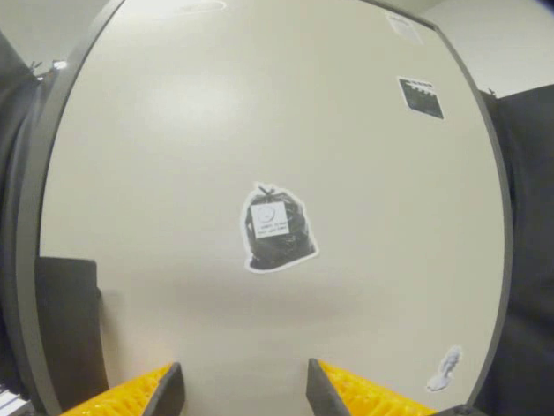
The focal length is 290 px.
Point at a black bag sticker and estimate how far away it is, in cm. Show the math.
Location: (276, 225)
Endpoints: (243, 234), (305, 214)
Apparent size = √((305 − 243)² + (234 − 214)²) = 65 px
Actual size ≈ 3.8 cm
Distance = focal length × actual size ÷ apparent size = 290 × 3.8 ÷ 65 = 17.0 cm
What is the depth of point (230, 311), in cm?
15.9
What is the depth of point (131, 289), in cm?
15.3
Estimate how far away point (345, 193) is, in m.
0.169
